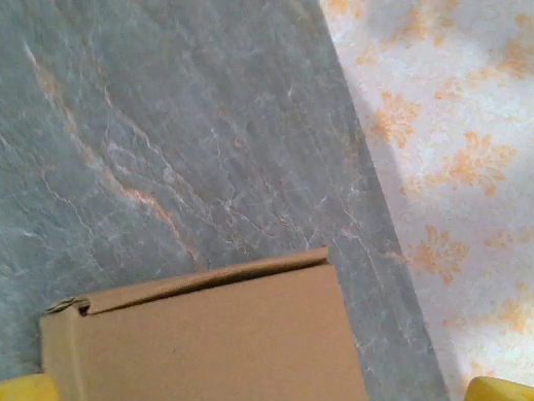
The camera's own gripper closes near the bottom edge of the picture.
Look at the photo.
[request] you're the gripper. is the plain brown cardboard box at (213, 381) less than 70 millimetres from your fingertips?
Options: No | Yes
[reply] No
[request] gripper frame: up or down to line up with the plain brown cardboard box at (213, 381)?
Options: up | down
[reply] down
